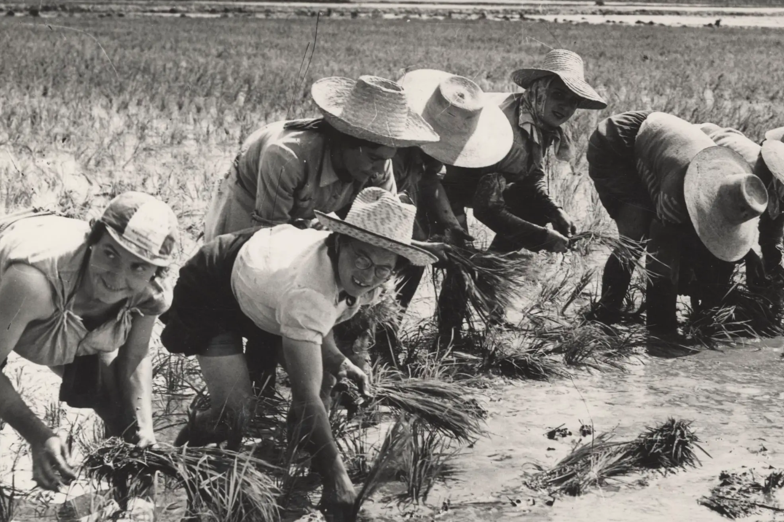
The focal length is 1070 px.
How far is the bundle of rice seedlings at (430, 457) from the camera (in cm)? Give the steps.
Edges: (432, 427), (415, 503)
Real size ≈ 28.6 cm
Size in pixels = √((432 - 415)² + (503 - 427)²) = 78 px
Distance from the camera = focal length × real size / size in pixels = 1070 × 28.6 / 78 = 392.3 cm
